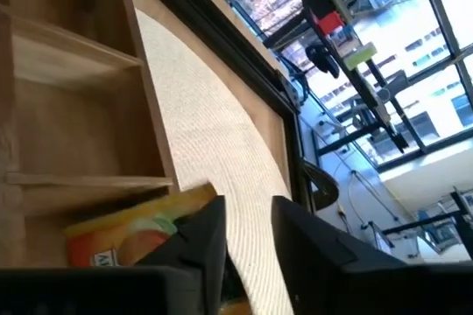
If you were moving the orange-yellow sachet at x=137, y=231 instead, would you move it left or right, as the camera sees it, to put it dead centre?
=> Right
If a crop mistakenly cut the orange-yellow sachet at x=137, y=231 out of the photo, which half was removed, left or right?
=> Left
